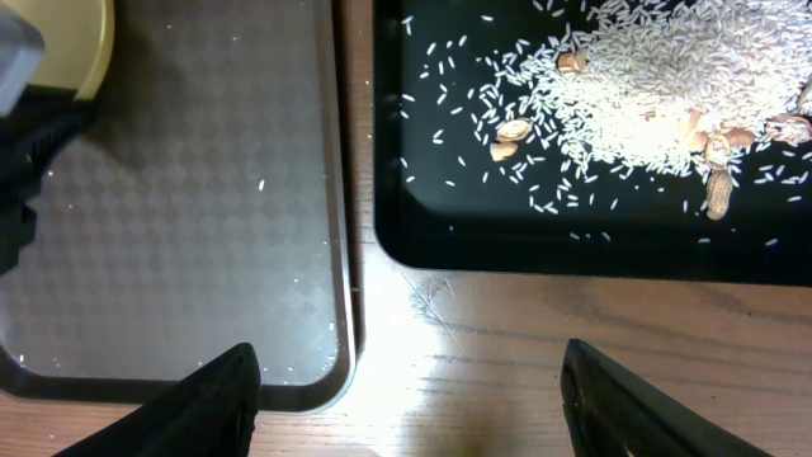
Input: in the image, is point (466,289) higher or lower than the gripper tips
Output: higher
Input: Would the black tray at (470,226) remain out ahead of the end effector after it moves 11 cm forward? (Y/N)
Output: Y
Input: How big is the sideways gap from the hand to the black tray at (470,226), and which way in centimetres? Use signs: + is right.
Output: +4.1
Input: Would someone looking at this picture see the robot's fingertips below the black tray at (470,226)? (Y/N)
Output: Y
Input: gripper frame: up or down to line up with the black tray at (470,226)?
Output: down
